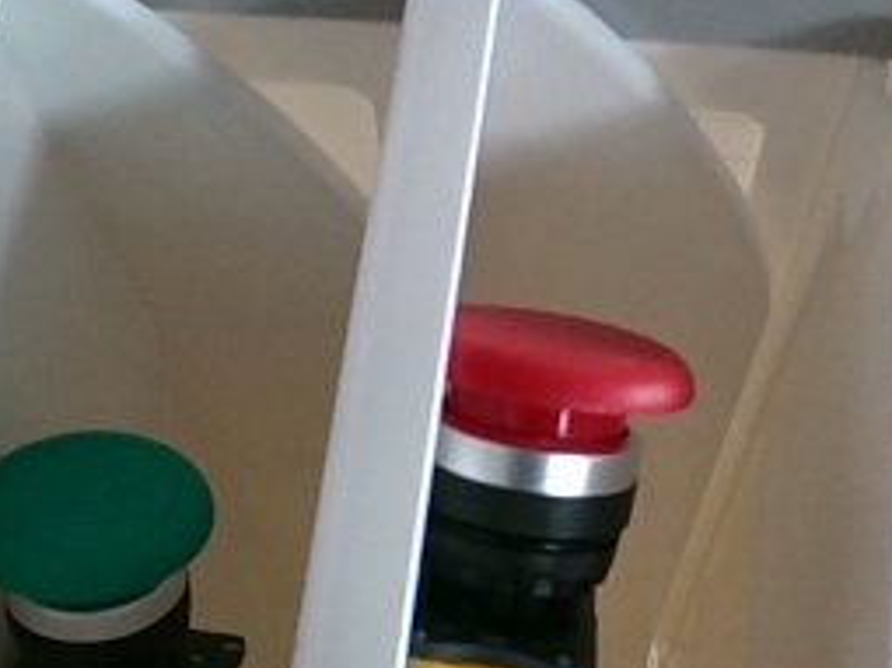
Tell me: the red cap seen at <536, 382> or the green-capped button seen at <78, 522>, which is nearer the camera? Pretty sure it's the red cap.
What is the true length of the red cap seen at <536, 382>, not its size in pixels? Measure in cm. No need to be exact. Best guess, 3 cm.
